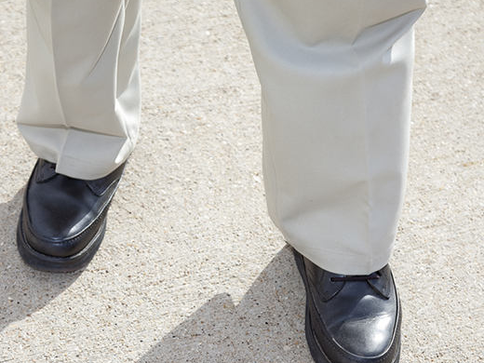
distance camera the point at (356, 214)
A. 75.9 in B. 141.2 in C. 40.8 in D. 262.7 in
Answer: C
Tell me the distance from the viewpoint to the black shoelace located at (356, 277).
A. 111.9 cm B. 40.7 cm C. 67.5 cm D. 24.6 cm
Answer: A
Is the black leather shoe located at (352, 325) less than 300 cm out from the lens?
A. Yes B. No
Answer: A
